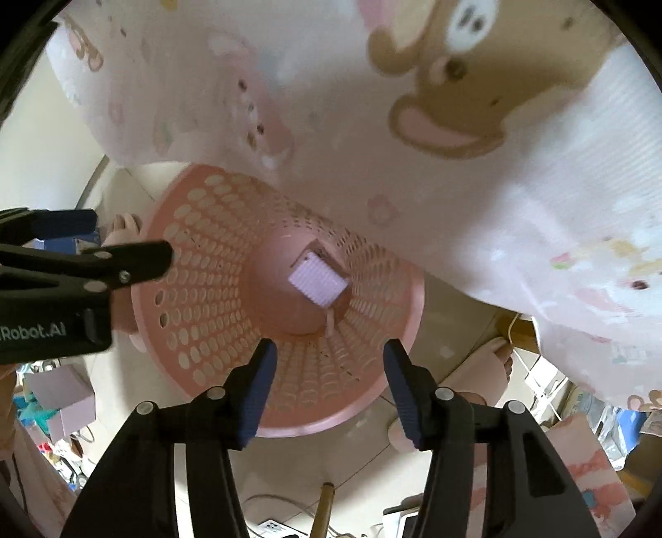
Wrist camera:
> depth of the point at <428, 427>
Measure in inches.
2.5
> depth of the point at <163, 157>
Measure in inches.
7.4
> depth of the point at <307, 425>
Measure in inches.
6.6
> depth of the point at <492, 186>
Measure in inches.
2.4
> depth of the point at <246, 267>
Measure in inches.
14.2
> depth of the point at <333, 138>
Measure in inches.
3.5
